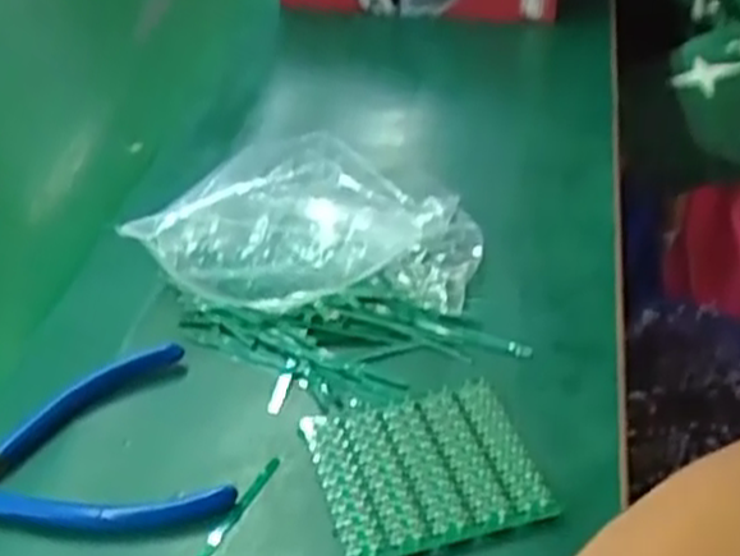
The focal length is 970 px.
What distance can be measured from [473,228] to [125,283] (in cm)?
20.5

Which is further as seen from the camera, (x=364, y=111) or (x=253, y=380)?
(x=364, y=111)

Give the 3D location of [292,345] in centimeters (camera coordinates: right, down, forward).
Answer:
(-3.9, 3.4, 48.6)

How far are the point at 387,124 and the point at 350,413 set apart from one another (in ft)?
1.097

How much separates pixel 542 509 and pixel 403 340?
4.93 inches

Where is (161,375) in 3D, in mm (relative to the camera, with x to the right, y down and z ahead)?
(-105, 49, 486)

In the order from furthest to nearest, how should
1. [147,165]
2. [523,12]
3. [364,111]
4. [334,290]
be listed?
[523,12] → [364,111] → [147,165] → [334,290]

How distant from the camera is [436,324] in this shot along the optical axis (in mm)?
497

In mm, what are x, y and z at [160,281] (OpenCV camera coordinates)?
(-116, 2, 533)

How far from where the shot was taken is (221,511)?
40.4 cm

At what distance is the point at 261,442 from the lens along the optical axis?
1.468ft

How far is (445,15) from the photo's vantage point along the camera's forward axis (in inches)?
37.21

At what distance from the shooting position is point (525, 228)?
1.868 ft

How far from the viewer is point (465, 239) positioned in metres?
0.542

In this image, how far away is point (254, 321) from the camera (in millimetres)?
499

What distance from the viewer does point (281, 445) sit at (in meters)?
0.442

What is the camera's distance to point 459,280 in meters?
0.522

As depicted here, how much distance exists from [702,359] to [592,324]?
0.610m

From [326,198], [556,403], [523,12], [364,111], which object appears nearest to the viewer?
[556,403]

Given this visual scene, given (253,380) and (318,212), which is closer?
(253,380)

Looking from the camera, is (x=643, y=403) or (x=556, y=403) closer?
(x=556, y=403)

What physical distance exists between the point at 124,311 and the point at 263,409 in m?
0.147

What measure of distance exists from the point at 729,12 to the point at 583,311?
811mm
